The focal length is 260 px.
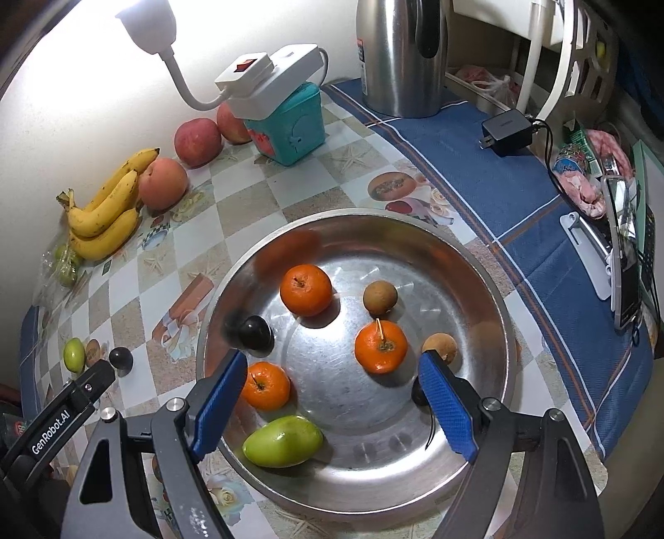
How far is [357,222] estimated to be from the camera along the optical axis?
0.20 metres

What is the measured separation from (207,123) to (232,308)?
0.932 ft

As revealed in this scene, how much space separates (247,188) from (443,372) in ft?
0.91

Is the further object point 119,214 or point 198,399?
point 119,214

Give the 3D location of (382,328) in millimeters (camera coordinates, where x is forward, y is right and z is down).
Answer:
(164, 34, 28)

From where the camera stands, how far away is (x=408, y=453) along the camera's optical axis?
15.3cm

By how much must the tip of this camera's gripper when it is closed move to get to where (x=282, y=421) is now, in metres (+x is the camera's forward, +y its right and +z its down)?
(0.026, -0.034, 0.056)

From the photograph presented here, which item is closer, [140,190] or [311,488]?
[311,488]

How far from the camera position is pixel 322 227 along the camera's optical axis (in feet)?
0.68

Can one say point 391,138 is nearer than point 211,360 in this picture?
No

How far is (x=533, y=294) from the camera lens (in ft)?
0.60

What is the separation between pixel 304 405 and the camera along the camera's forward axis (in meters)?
0.18

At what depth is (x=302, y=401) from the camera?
0.18 m

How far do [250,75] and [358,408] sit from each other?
0.29 metres

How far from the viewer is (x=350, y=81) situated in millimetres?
365

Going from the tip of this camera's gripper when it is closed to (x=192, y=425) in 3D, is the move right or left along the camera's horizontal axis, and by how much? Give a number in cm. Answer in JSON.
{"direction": "left", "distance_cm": 4.3}

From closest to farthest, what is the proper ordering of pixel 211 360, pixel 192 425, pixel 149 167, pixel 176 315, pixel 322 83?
pixel 192 425 < pixel 211 360 < pixel 176 315 < pixel 149 167 < pixel 322 83

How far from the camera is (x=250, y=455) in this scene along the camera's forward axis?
139 millimetres

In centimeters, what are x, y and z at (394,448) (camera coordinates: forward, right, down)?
(15.8, 4.7, 12.2)

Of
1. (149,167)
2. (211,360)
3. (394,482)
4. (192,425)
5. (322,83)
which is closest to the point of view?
(192,425)

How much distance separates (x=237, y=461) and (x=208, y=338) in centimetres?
9.8

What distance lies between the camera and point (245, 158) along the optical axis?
11.98 inches

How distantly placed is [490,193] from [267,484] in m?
0.34

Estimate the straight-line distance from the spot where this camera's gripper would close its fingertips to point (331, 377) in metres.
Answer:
0.07

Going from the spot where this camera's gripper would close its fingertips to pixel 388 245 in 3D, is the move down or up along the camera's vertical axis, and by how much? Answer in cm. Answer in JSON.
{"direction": "up", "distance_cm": 6.9}

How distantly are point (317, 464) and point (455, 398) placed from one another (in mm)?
142

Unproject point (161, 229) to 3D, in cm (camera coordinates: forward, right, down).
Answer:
(27.7, -22.4, -7.4)
